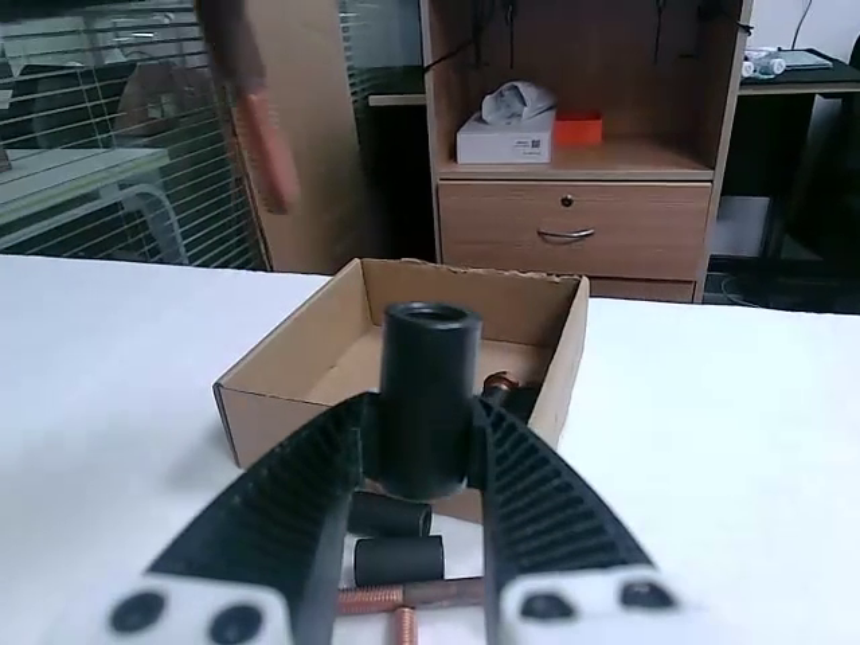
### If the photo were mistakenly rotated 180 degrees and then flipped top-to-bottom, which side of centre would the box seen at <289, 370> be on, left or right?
right

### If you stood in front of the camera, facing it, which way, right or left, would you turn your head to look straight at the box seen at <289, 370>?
right

